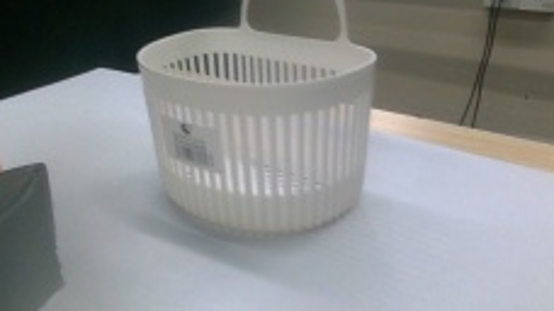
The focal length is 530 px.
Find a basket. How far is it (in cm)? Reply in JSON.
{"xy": [256, 95], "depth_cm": 28.3}
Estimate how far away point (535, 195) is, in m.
0.359
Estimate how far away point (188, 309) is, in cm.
27.1
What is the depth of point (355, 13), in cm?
160.8
